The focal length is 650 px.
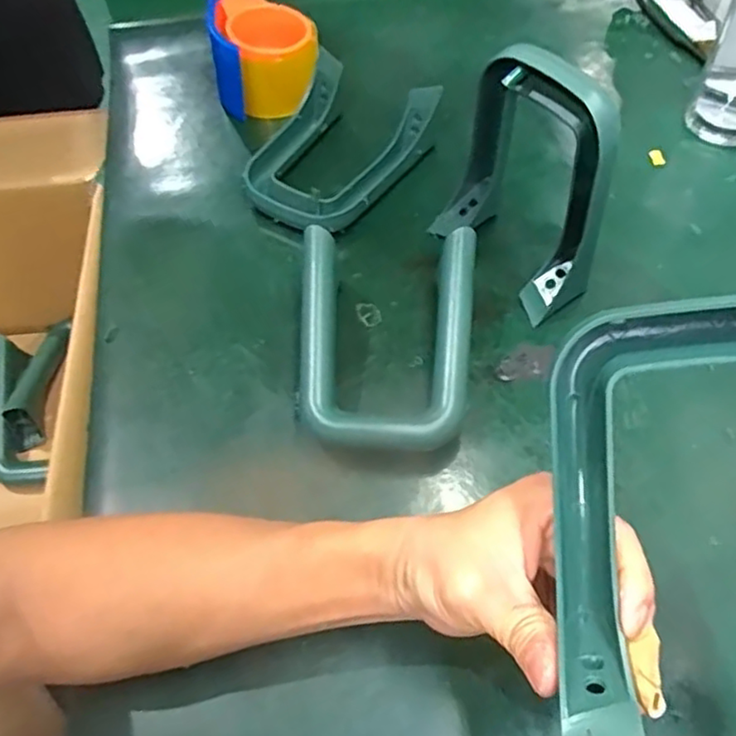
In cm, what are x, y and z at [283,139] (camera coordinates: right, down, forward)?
(-7.6, -20.6, 58.1)

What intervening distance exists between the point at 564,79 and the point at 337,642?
0.353m

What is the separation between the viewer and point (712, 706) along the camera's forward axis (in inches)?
13.34

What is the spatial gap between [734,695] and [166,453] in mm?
365

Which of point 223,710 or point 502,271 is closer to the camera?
point 223,710

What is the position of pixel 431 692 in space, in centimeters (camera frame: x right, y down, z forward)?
(3.4, 17.4, 34.6)

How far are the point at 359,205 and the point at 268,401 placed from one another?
7.42 inches

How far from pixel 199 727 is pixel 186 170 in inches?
18.03

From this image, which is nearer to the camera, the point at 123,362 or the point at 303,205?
the point at 123,362

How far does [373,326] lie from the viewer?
0.488 m

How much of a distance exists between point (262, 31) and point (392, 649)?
0.551m

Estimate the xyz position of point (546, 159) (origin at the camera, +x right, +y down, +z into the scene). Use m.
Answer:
(0.166, -0.193, 0.599)

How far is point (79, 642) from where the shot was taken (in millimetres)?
312

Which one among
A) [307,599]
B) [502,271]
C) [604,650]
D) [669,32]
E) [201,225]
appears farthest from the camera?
[669,32]

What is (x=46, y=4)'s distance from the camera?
77.4cm

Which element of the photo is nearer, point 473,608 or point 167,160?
point 473,608

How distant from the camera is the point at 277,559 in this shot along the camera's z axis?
1.055ft

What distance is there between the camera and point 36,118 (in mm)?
719

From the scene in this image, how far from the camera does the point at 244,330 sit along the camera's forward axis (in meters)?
0.484

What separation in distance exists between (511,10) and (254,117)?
31.1 centimetres

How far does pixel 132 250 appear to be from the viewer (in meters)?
0.544

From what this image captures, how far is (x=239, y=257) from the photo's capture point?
524 mm

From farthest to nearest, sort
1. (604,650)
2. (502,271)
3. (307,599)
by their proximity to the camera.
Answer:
(502,271) → (307,599) → (604,650)
